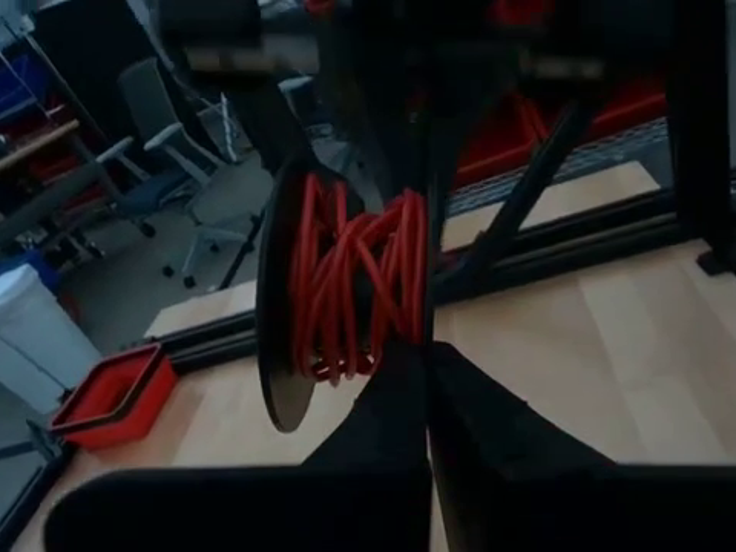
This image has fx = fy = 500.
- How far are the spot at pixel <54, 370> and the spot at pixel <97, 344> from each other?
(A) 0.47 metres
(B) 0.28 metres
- (A) 0.47 metres
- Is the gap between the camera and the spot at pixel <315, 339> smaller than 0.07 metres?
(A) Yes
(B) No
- (B) No
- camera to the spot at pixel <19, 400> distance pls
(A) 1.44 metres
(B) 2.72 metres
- (B) 2.72 metres
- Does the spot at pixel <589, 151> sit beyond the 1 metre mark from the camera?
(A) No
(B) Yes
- (B) Yes
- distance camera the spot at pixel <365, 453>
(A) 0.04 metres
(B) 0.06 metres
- (B) 0.06 metres
